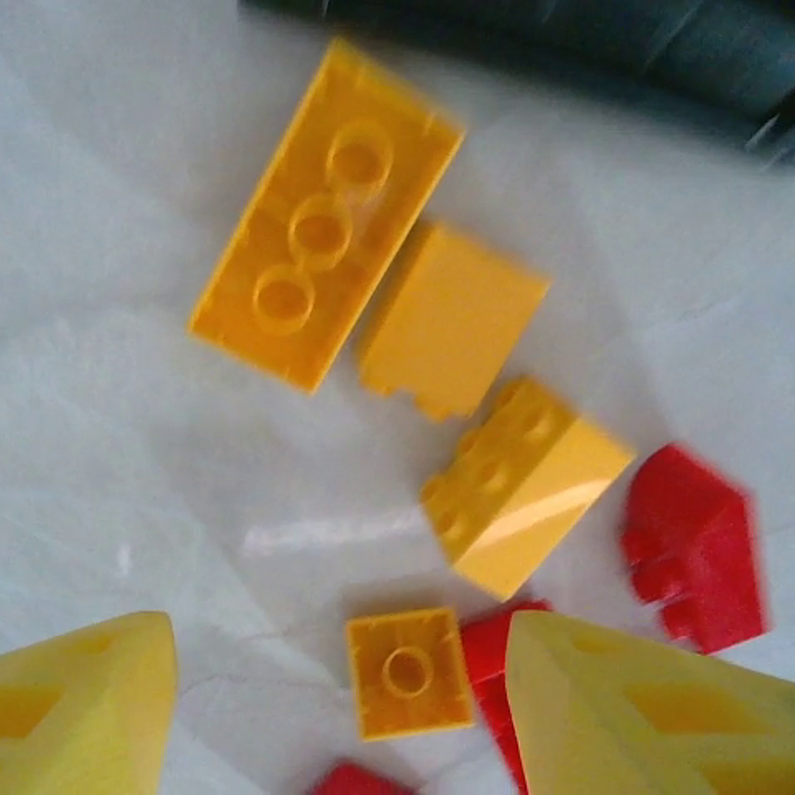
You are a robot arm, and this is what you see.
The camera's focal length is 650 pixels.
In standard image pixel coordinates, would the check x(the red lego at (689, 542)) < x(the yellow brick at (457, 305)) pass? No
If the yellow brick at (457, 305) were shoved straight away from the red lego at (689, 542), which way would it slide in the camera's view, right or left? Left
